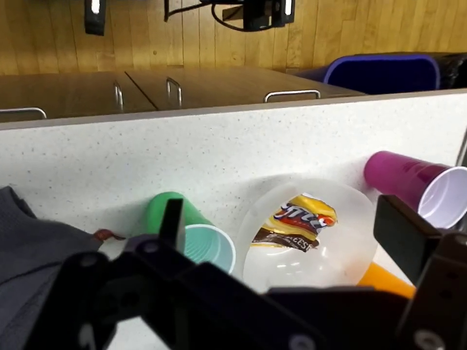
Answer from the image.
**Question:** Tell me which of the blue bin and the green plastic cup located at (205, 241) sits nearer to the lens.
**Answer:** the green plastic cup

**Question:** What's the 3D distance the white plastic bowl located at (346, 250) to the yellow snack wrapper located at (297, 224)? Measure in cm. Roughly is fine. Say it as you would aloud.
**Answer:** nine centimetres

